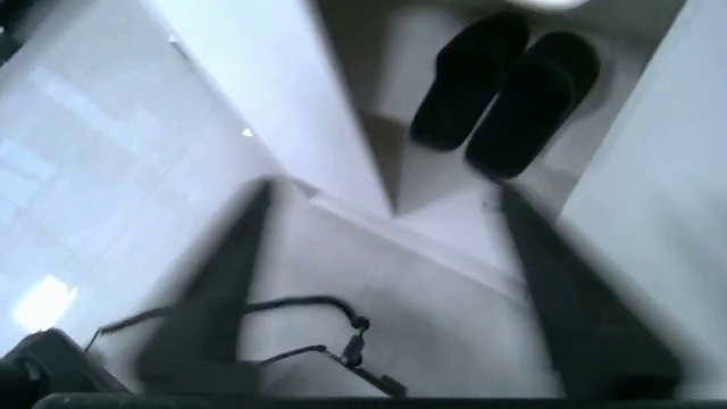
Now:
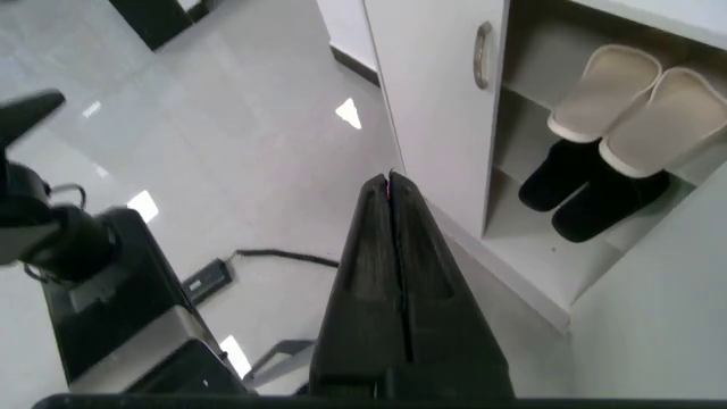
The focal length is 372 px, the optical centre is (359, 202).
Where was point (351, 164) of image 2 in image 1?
[228, 175]
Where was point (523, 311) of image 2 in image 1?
[472, 293]
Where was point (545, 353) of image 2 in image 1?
[513, 337]
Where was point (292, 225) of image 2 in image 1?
[167, 272]
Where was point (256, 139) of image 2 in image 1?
[104, 178]
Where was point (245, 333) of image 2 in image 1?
out of view
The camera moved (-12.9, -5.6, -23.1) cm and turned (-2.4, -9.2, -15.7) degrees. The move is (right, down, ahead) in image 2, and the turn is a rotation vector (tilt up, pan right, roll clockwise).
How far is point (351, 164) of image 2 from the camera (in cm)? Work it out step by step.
Same point in image 1: (228, 175)
Lens distortion: small
Corrected for the turn = (228, 175) rotated by (2.4, 9.2, 15.7) degrees = (304, 135)
Shift in x = 304 - 351 = -47 px
Pixels from centre = 304 - 359 = -55 px
Depth = (focal length * move right - pixels from centre * move ahead) / shift = (372 * (-12.9) - (-55) * (-23.1)) / (-47) = (-4798.8 - 1270.5) / (-47) = -6069.3 / (-47) = 129.1 cm
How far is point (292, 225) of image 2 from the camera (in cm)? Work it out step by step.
Same point in image 1: (167, 272)
Lens distortion: small
Corrected for the turn = (167, 272) rotated by (2.4, 9.2, 15.7) degrees = (229, 209)
Shift in x = 229 - 292 = -63 px
Pixels from centre = 229 - 359 = -130 px
Depth = (focal length * move right - pixels from centre * move ahead) / shift = (372 * (-12.9) - (-130) * (-23.1)) / (-63) = (-4798.8 - 3003) / (-63) = -7801.8 / (-63) = 123.8 cm
